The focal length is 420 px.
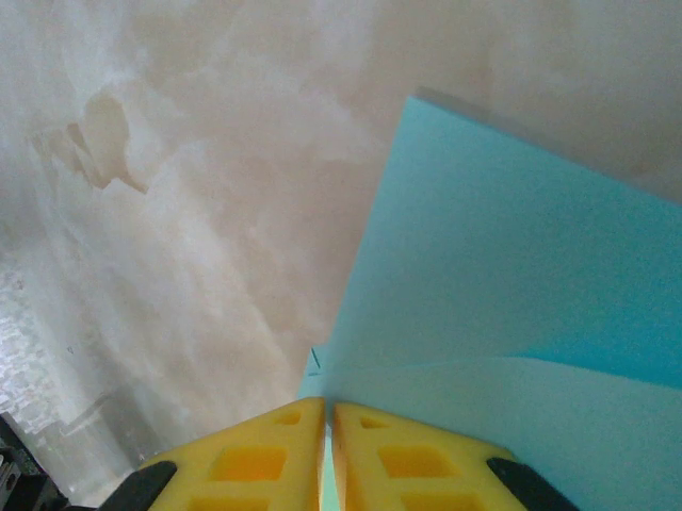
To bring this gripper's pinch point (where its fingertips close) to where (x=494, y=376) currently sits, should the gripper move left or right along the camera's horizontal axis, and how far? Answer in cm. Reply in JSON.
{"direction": "right", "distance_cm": 2.4}

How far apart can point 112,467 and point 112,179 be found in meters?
0.17

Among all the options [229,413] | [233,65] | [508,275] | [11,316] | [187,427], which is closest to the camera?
[508,275]

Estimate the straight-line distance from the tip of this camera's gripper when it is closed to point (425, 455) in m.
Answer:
0.03

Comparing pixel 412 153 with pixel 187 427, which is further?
pixel 187 427

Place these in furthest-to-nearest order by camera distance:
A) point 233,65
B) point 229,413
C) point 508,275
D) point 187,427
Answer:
point 187,427
point 229,413
point 233,65
point 508,275

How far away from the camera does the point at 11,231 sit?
21.1 centimetres

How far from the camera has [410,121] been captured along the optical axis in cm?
6.2

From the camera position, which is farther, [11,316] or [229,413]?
[11,316]

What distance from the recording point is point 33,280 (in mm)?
210

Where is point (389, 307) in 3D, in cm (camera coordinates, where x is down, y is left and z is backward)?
(0.8, -0.9, -7.4)

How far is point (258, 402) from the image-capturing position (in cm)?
11.1

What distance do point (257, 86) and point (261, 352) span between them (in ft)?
0.20

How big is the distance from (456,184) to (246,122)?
0.04m

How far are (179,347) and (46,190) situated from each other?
92 millimetres

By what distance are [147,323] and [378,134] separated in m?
0.11

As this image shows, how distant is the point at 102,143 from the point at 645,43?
5.13 inches

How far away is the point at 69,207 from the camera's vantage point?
0.502 ft

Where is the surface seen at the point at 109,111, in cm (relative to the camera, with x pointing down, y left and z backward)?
(-4.2, 6.5, -11.6)

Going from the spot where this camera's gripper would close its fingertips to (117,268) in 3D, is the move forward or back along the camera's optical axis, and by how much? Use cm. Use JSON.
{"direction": "forward", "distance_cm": 4.9}

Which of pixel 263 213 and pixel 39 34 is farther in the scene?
pixel 39 34

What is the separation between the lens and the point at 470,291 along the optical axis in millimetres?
64

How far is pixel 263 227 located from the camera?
89 mm

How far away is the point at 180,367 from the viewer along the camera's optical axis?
0.13 meters

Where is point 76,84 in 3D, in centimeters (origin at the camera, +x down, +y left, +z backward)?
(-5.2, 7.9, -12.3)

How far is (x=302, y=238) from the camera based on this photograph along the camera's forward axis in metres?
0.08

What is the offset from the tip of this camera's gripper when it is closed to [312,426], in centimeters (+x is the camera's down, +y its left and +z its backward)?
(-0.5, 0.6, 1.8)
